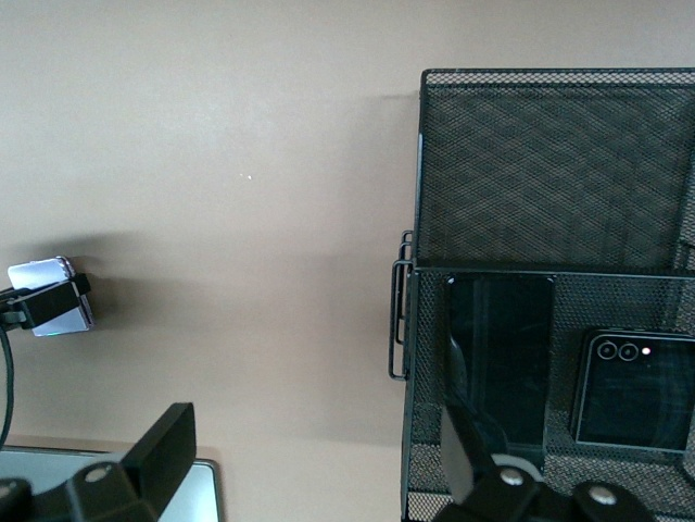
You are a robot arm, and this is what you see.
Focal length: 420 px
Depth ordering question: the spot at pixel <344, 245> in front of the squarish black phone at pixel <635, 392> relative to the camera?
1: No
2: Yes
1
Compute the depth of the long slim black phone at pixel <500, 358> in camera coordinates.
1: 292 mm
2: 1195 mm
3: 467 mm
4: 747 mm
1
In this picture, how far from the camera is the spot at pixel <665, 19>?
1: 348 mm
2: 162 mm
3: 743 mm
1
hey which is further back, the spot at pixel <133, 95> or the spot at pixel <477, 473>
1: the spot at pixel <477, 473>
2: the spot at pixel <133, 95>
2
Give me the range from the camera to the spot at pixel <25, 384>.
1: 278 mm
2: 514 mm
2
